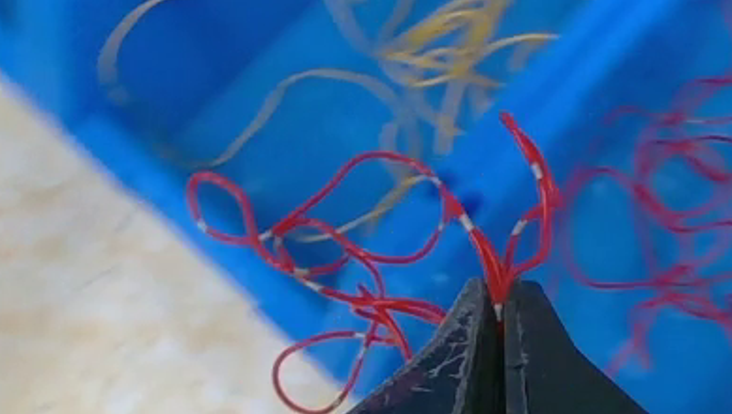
1. What's the range from the camera to the red tuft located at (334, 268)?
A. 1.619 meters
B. 3.483 meters
C. 0.350 meters
D. 0.752 meters
C
2. Tell me how far into the scene pixel (700, 79) sits, measured from the camera.
A. 0.344 meters
B. 1.545 meters
C. 0.729 meters
A
3. How much extra distance from the camera does pixel (106, 234) have compared with pixel (631, 98)?
A. 0.091 meters
B. 0.057 meters
B
4. Depth estimate for pixel (334, 407), please.
A. 0.500 meters
B. 0.341 meters
C. 0.733 meters
D. 0.232 meters
B
5. How far into the scene is pixel (565, 194), counting from the camera?
A. 0.663 meters
B. 0.339 meters
B
6. The red tuft located at (334, 268) from pixel (565, 194), distance?
A. 0.029 meters
B. 0.044 meters
C. 0.102 meters
D. 0.067 meters
C
7. If I'm looking through this camera, how far away is pixel (731, 320)?
A. 0.515 meters
B. 0.319 meters
B
